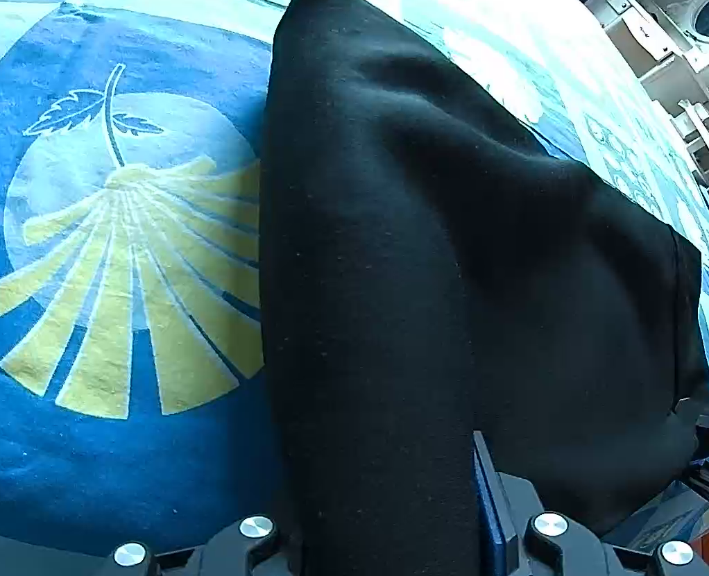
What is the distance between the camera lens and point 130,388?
0.361 ft

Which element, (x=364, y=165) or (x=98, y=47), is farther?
(x=98, y=47)

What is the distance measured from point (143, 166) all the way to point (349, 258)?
0.099 m

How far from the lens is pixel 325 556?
0.224ft

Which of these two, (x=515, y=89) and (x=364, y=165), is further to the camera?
(x=515, y=89)

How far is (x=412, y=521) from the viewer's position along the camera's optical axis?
0.072 m

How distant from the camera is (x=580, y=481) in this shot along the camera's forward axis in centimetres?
14.8

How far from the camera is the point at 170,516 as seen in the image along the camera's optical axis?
0.327 ft

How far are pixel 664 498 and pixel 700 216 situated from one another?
2.207 feet

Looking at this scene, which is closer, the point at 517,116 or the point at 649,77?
the point at 517,116

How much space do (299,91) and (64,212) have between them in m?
0.087

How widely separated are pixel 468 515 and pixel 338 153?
0.302 feet

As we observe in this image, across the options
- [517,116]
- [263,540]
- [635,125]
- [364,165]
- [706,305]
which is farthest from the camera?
[635,125]

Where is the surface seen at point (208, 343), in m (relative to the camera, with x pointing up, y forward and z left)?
(-0.016, 0.128, 0.046)

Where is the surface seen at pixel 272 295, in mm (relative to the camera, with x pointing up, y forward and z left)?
(-2, 97, 19)

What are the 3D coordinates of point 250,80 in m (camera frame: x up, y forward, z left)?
(0.102, 0.188, 0.052)

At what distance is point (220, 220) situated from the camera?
0.489 ft

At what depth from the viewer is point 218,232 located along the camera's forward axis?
14.6cm

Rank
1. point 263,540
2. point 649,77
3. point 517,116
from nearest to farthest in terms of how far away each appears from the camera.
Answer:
point 263,540 < point 517,116 < point 649,77

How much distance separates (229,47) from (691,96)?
8.521ft

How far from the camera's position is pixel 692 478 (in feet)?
0.703

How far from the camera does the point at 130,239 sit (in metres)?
0.129

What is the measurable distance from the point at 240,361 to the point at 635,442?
0.192 meters
